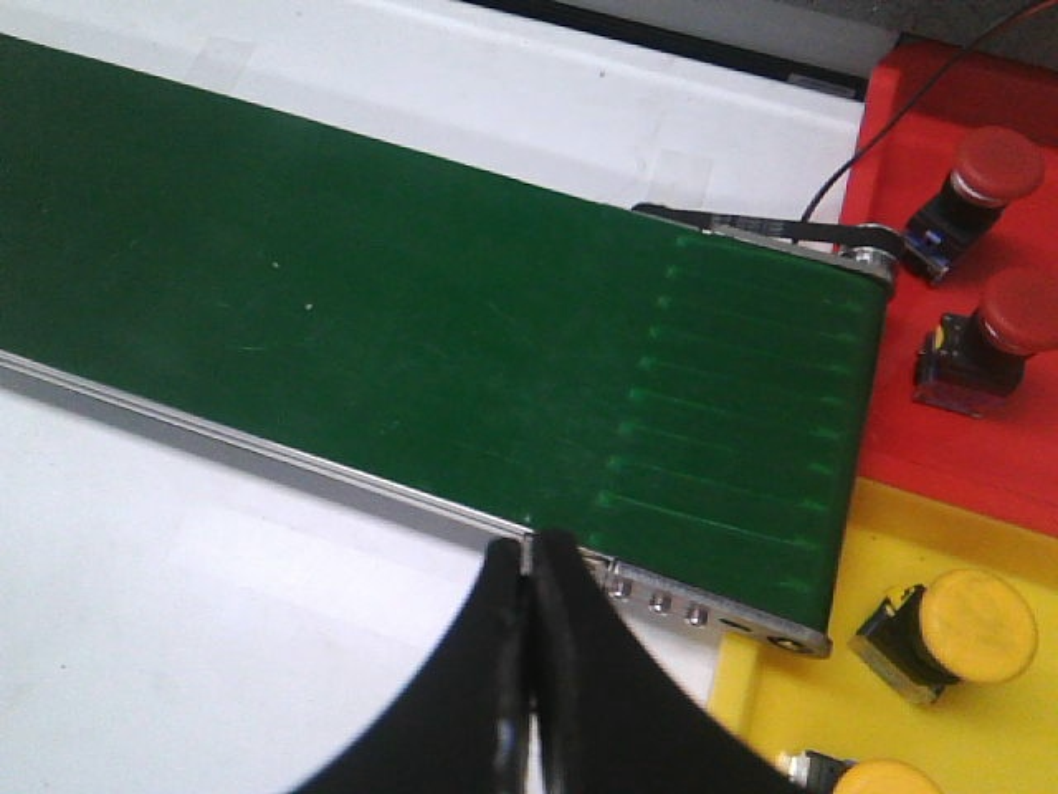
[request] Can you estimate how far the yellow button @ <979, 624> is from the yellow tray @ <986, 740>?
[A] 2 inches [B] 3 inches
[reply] B
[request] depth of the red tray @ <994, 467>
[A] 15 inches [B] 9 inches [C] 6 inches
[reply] A
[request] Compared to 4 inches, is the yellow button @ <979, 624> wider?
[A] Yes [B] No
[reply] B
